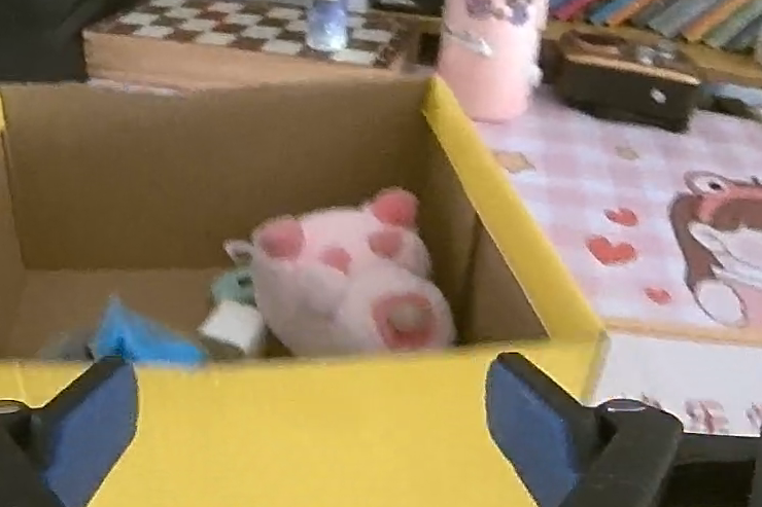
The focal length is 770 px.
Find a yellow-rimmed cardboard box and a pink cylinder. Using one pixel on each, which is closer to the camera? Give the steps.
Yellow-rimmed cardboard box: pixel (207, 462), depth ~ 21.9 cm
Pink cylinder: pixel (491, 15), depth ~ 58.7 cm
Compare the depths: 21.9 < 58.7
Closer: yellow-rimmed cardboard box
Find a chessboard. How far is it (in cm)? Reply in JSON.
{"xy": [238, 30], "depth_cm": 66.9}
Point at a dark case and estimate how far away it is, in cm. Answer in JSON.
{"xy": [625, 82], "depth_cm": 62.8}
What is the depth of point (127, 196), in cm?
40.7
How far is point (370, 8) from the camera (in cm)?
75.5
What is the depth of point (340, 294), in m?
0.324
